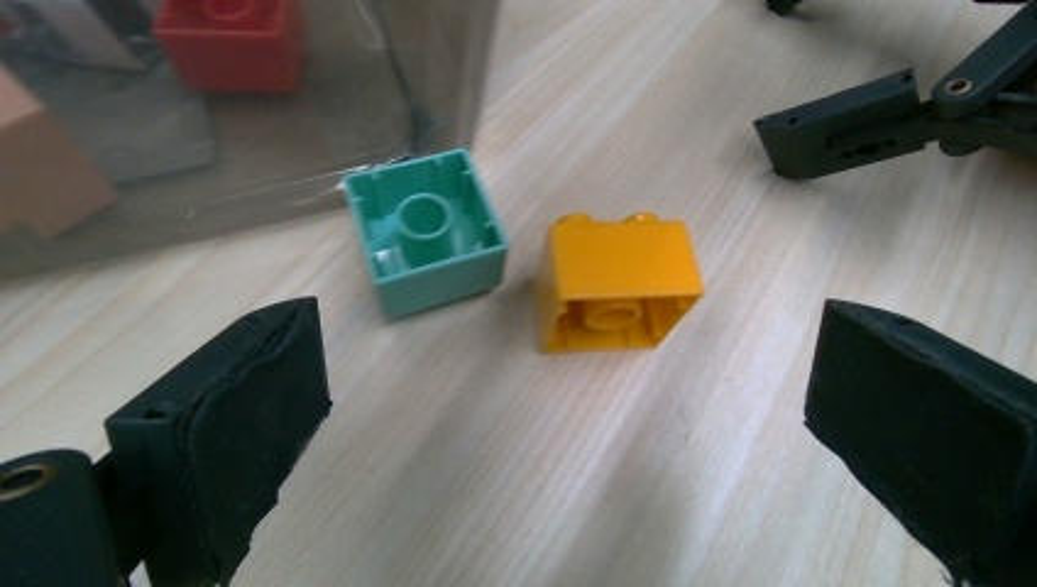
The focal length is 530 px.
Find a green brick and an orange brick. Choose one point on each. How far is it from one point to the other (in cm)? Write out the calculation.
Green brick: at (421, 245), depth: about 12.6 cm
Orange brick: at (617, 280), depth: about 11.3 cm
Gap across the image: about 4.5 cm
Depth gap = 12.6 - 11.3 = 1.3 cm
Straight-line distance = sqrt(gap across the image^2 + depth gap^2) = sqrt(4.5^2 + 1.3^2) = 4.7 cm
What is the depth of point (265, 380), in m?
0.07
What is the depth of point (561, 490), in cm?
12.2
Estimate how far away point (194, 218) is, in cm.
14.0
